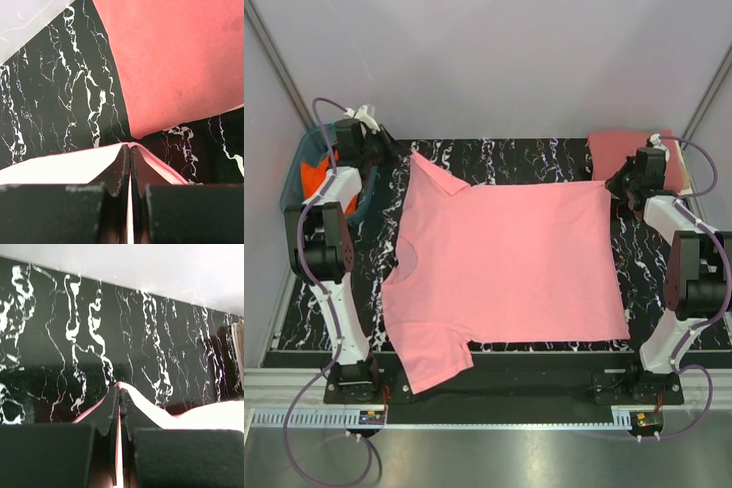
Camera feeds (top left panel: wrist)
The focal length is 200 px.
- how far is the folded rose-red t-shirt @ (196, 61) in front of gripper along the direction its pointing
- 6 centimetres
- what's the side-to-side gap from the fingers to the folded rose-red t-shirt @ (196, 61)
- 5 centimetres right
